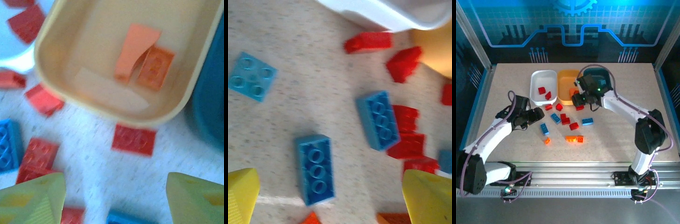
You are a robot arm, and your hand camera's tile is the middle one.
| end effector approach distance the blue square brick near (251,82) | 72 millimeters |
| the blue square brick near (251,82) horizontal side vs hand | left |
